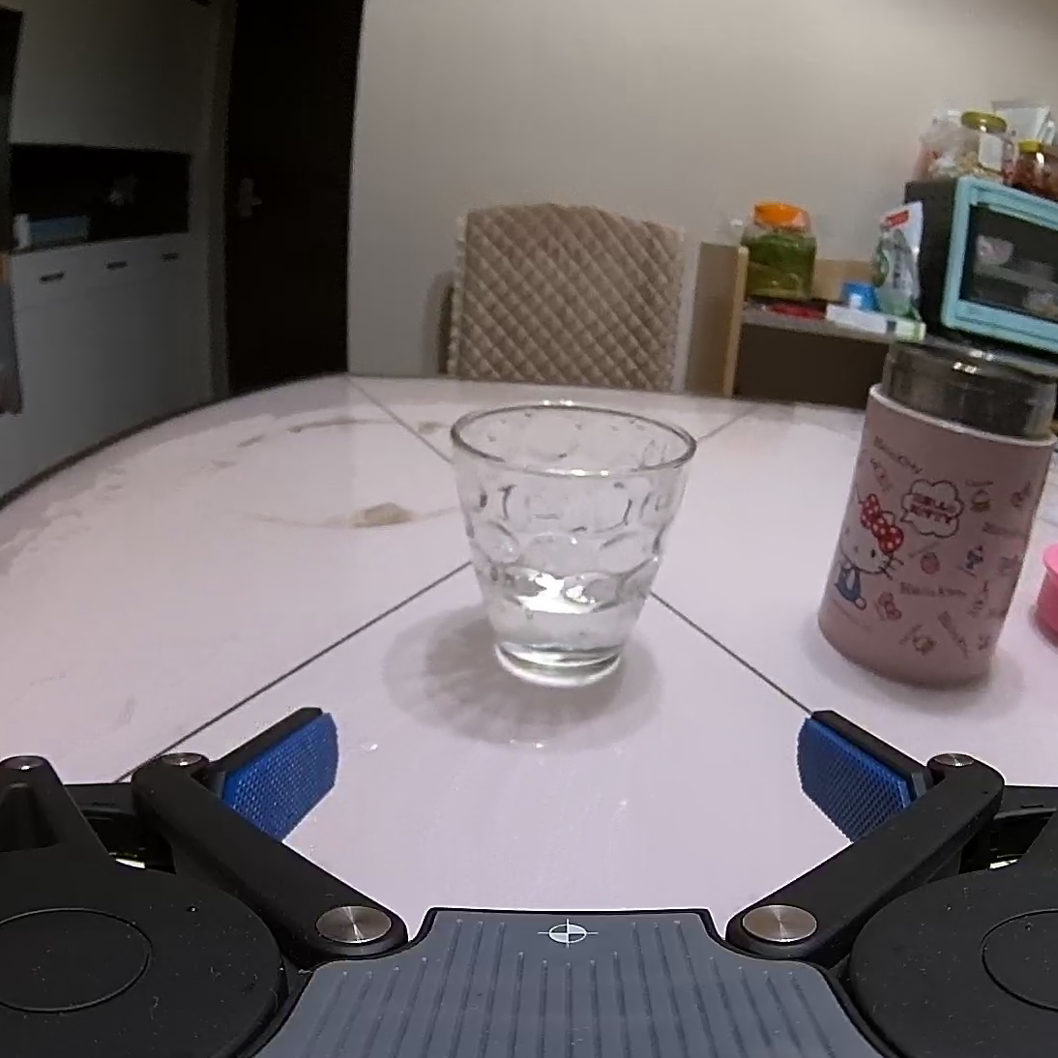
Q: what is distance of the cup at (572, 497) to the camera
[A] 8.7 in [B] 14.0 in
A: [A]
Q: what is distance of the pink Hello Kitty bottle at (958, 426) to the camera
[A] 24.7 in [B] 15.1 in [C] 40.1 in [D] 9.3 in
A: [D]
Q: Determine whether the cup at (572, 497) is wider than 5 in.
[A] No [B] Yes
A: [A]
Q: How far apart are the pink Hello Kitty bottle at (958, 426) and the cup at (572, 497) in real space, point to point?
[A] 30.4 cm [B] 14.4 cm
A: [B]
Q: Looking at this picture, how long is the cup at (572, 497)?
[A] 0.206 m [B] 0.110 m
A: [B]
